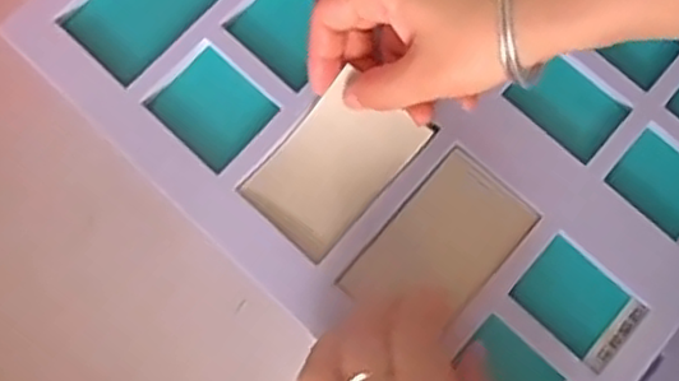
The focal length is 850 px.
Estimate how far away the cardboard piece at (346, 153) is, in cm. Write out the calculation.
Edge pixels: (407, 113), (292, 243)
True size ≈ 8.4 cm
Size in pixels = √((407 − 292)² + (243 − 113)²) = 174 px
Distance from the camera = focal length × true size ÷ size in pixels = 850 × 8.4 ÷ 174 = 41.0 cm
